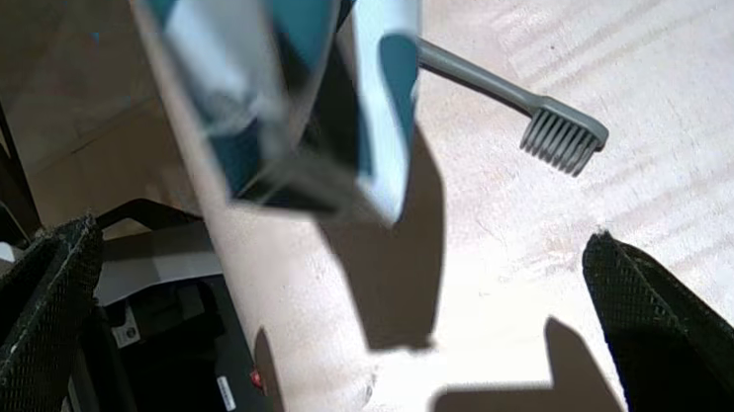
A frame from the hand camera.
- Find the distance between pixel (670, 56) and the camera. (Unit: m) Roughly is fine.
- 0.23 meters from the camera.
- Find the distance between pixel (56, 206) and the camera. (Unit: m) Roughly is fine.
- 1.22 meters from the camera.
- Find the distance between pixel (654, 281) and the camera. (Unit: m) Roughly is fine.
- 0.10 meters from the camera.
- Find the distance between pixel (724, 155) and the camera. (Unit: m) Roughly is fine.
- 0.22 meters from the camera.
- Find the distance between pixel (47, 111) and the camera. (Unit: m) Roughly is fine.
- 1.28 meters from the camera.
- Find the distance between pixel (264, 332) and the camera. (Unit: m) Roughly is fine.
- 0.24 meters from the camera.
